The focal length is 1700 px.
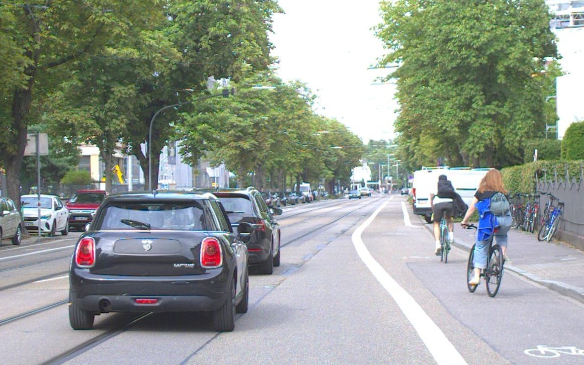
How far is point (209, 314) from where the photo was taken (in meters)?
16.7

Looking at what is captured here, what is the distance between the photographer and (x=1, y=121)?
54.6m

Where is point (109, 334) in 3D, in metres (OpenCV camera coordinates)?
(-1.81, 1.50, 16.87)

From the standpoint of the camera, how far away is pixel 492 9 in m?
79.9

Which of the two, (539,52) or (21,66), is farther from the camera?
(539,52)

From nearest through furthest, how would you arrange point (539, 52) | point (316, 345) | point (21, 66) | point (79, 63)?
point (316, 345), point (21, 66), point (79, 63), point (539, 52)

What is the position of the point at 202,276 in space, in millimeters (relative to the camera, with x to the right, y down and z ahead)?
(-876, 910, 16532)

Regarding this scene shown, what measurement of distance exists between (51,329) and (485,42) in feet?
208

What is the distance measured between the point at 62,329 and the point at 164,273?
1592 mm

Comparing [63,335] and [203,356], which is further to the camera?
[63,335]

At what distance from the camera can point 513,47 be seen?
7937 centimetres

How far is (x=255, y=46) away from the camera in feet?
257

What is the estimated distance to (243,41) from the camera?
79.4 m

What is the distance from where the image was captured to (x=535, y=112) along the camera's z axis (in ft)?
264

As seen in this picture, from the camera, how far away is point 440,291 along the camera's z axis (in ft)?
77.9

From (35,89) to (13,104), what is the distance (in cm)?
84

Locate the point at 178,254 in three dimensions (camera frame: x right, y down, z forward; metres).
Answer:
(-1.10, 0.69, 16.57)

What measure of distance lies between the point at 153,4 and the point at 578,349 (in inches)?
1463

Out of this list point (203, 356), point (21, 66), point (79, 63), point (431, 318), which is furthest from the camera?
point (79, 63)

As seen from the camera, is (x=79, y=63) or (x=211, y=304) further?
(x=79, y=63)

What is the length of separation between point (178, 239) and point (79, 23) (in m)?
35.9

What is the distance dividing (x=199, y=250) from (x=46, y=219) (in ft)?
137

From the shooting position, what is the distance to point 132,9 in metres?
51.1
